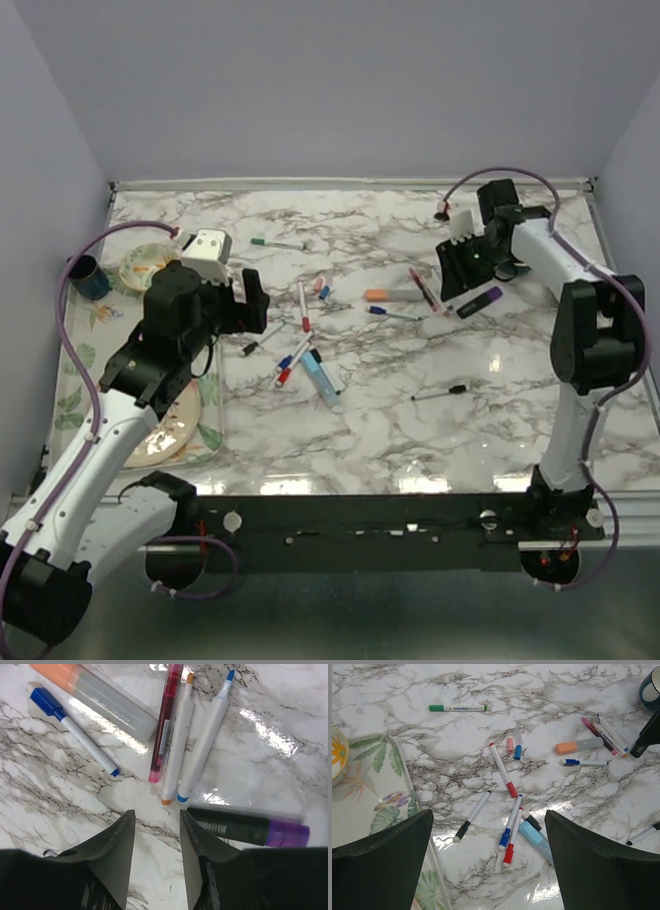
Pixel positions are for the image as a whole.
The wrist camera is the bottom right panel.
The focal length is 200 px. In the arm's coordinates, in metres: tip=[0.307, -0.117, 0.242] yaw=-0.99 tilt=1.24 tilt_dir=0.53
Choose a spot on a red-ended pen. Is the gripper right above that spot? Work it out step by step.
Red-ended pen: at (501, 766)
Where the gripper would land: (476, 843)
Error right in the image ≈ 0.044 m
Error up in the image ≈ 0.149 m
Image right, in the arm's axes = (cos(yaw), sin(yaw)) = (cos(-0.99), sin(-0.99)) = (0.549, -0.836)
Image up, in the arm's axes = (-sin(yaw), cos(yaw)) = (0.836, 0.549)
Move = error right · image right + error up · image up = 0.044 · (0.549, -0.836) + 0.149 · (0.836, 0.549) = (0.149, 0.045) m
Goal = tip + move = (0.307, -0.117) + (0.149, 0.045) = (0.456, -0.072) m
Length of the move = √(0.149² + 0.045²) = 0.156 m
Lined up (within 0.02 m)? 0.156 ≥ 0.02, so no
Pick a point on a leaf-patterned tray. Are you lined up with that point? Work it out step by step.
Leaf-patterned tray: at (409, 787)
Where the gripper would land: (476, 843)
Error right in the image ≈ -0.124 m
Error up in the image ≈ 0.095 m
Image right, in the arm's axes = (cos(yaw), sin(yaw)) = (cos(-0.99), sin(-0.99)) = (0.549, -0.836)
Image up, in the arm's axes = (-sin(yaw), cos(yaw)) = (0.836, 0.549)
Move = error right · image right + error up · image up = -0.124 · (0.549, -0.836) + 0.095 · (0.836, 0.549) = (0.011, 0.156) m
Goal = tip + move = (0.307, -0.117) + (0.011, 0.156) = (0.318, 0.039) m
Length of the move = √(0.011² + 0.156²) = 0.156 m
Lined up (within 0.02 m)? 0.156 ≥ 0.02, so no
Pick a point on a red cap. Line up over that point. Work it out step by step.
Red cap: at (508, 854)
Where the gripper would land: (476, 843)
Error right in the image ≈ 0.056 m
Error up in the image ≈ -0.019 m
Image right, in the arm's axes = (cos(yaw), sin(yaw)) = (cos(-0.99), sin(-0.99)) = (0.549, -0.836)
Image up, in the arm's axes = (-sin(yaw), cos(yaw)) = (0.836, 0.549)
Move = error right · image right + error up · image up = 0.056 · (0.549, -0.836) + (-0.019) · (0.836, 0.549) = (0.015, -0.057) m
Goal = tip + move = (0.307, -0.117) + (0.015, -0.057) = (0.322, -0.174) m
Length of the move = √(0.015² + (-0.057)²) = 0.059 m
Lined up before moving (within 0.02 m)? 0.059 ≥ 0.02, so no
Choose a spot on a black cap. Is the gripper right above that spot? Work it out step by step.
Black cap: at (462, 830)
Where the gripper would land: (476, 843)
Error right in the image ≈ -0.025 m
Error up in the image ≈ 0.021 m
Image right, in the arm's axes = (cos(yaw), sin(yaw)) = (cos(-0.99), sin(-0.99)) = (0.549, -0.836)
Image up, in the arm's axes = (-sin(yaw), cos(yaw)) = (0.836, 0.549)
Move = error right · image right + error up · image up = -0.025 · (0.549, -0.836) + 0.021 · (0.836, 0.549) = (0.004, 0.032) m
Goal = tip + move = (0.307, -0.117) + (0.004, 0.032) = (0.311, -0.085) m
Length of the move = √(0.004² + 0.032²) = 0.032 m
Lined up (within 0.02 m)? 0.032 ≥ 0.02, so no
